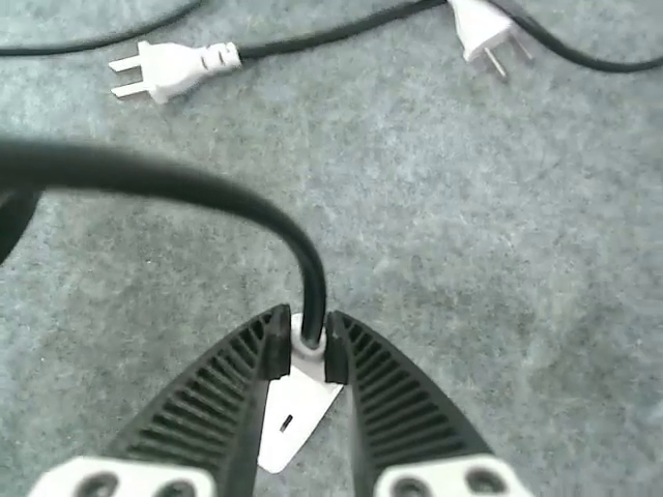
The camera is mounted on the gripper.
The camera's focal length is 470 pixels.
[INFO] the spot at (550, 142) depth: 18.6 centimeters
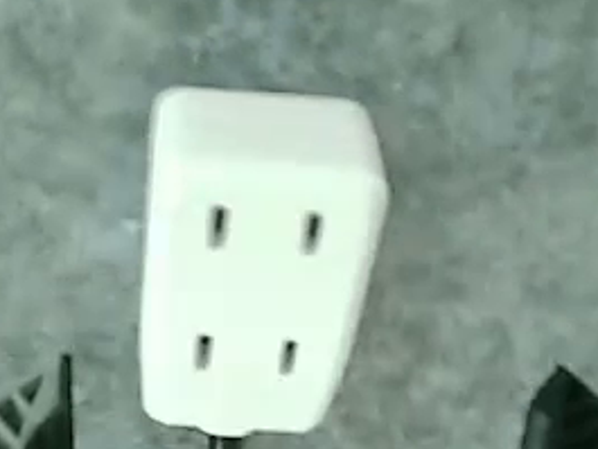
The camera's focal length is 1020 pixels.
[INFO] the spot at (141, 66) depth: 14.5 centimeters
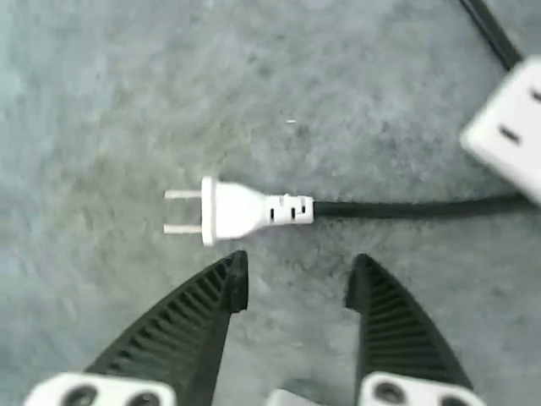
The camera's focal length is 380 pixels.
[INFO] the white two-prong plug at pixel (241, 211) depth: 13.3 centimeters
